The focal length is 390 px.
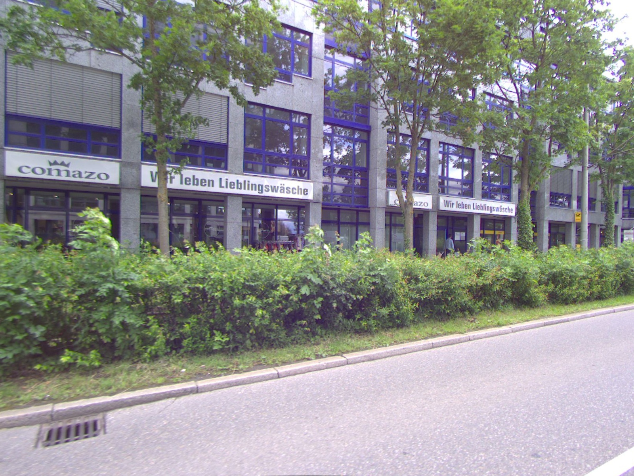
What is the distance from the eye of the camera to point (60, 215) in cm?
1450

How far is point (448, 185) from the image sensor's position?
22.2 meters

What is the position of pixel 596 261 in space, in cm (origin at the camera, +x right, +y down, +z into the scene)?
(733, 59, 1036)

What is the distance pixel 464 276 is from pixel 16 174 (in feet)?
41.5

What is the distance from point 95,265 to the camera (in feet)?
14.7

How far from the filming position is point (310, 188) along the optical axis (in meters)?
17.2

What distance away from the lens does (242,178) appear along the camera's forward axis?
15.3 meters

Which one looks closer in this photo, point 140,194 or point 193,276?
point 193,276

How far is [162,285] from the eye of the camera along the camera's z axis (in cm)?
459

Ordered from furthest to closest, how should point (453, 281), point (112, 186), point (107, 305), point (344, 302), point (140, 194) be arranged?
point (140, 194), point (112, 186), point (453, 281), point (344, 302), point (107, 305)

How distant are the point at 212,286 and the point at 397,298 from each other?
10.2ft

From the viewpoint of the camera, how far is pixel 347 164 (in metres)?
21.3

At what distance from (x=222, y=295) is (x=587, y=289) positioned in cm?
982

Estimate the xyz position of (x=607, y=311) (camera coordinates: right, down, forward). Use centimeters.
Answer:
(653, 159, 886)

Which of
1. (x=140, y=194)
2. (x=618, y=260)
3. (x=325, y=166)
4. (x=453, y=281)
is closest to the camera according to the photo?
(x=453, y=281)

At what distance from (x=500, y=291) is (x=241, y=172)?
34.7ft

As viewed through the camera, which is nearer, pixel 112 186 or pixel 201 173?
pixel 112 186

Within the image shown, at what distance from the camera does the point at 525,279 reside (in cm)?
896

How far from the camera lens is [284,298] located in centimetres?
551

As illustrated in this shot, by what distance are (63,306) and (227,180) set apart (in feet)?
37.0

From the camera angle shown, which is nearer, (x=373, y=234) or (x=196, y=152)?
(x=196, y=152)

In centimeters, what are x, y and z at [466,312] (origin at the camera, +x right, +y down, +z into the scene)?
(289, 138, 759)

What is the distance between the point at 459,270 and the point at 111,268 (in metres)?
5.63
